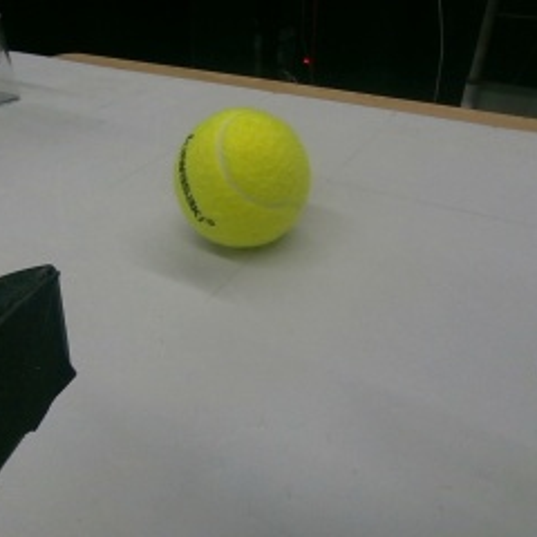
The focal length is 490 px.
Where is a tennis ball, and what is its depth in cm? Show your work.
Pixel: (242, 171)
Edge pixels: (242, 108), (242, 247)
Span in the image = 247 - 108 = 139 px
Physical span ≈ 6.3 cm
Depth = focal length * physical span / span in the image = 490 * 6.3 / 139 = 22.2 cm
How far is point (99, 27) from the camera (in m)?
1.235
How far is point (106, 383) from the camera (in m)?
0.180
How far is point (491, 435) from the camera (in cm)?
16.1
